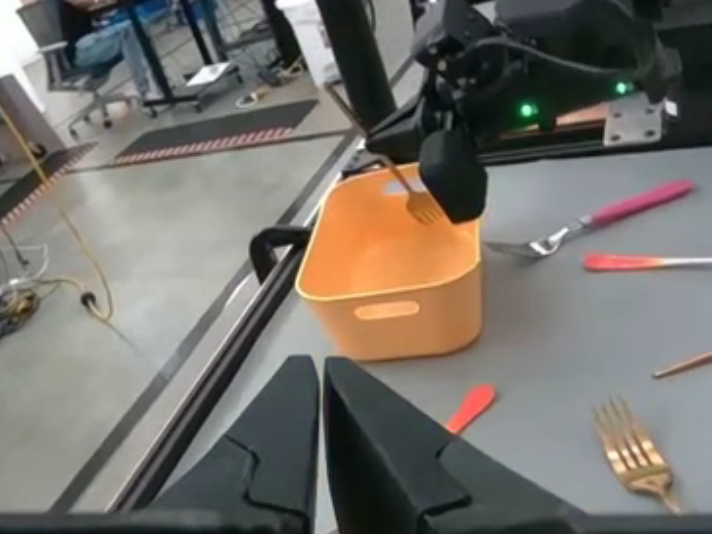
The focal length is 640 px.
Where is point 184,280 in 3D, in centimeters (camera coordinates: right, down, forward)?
(-71.3, 5.7, 255.6)

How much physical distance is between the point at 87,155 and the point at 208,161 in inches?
56.29

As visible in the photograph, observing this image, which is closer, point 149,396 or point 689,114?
point 689,114

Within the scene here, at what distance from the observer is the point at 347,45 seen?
200.3 cm

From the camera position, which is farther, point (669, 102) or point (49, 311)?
point (49, 311)

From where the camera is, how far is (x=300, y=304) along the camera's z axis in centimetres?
61.9

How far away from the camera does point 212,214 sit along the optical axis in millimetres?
3024

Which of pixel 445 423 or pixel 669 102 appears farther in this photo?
pixel 669 102

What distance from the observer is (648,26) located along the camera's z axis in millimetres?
427

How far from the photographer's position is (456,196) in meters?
0.449

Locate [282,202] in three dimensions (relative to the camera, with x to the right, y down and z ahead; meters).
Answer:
(-0.347, -0.297, 2.913)

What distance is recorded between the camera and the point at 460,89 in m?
0.462

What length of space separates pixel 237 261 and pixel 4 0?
415.4 centimetres

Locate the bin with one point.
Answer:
[392,276]

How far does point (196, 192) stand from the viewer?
3296mm

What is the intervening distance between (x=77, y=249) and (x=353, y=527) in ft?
11.020

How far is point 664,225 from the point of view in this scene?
572 millimetres

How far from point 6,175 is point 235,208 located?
2.764 metres
